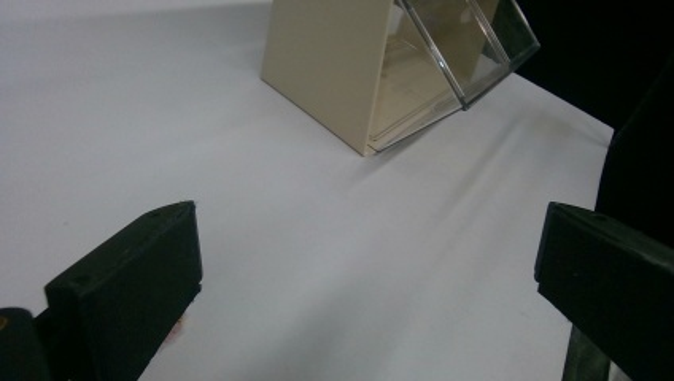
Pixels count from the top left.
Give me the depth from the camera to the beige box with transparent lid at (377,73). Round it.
0.25 meters

